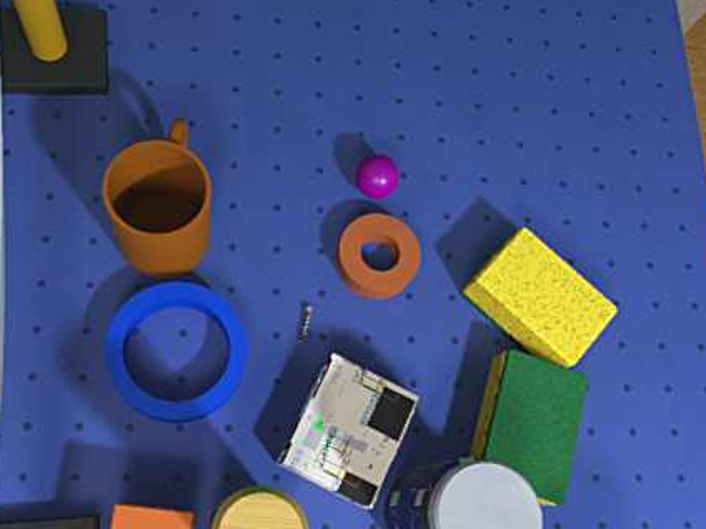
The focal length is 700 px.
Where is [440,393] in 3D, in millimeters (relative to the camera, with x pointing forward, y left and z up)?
(542, -67, -100)

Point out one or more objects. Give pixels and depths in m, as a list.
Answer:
- box [348, 431]: 0.490 m
- sponge [531, 421]: 0.516 m

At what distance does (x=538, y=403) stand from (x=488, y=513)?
0.447 feet

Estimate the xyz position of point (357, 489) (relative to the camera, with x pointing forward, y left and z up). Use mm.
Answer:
(478, -3, -157)

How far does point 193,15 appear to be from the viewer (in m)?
0.610

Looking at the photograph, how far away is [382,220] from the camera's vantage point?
560 millimetres

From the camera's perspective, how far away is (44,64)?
1.805 feet

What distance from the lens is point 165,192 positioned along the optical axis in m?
0.543

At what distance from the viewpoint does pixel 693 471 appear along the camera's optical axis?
564mm

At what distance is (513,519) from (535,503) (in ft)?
0.056

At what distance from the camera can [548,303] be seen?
54.3cm

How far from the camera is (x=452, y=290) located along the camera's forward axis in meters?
0.573

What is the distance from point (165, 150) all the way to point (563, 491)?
0.370 metres

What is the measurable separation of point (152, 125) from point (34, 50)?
10.5cm

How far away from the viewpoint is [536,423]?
516 mm
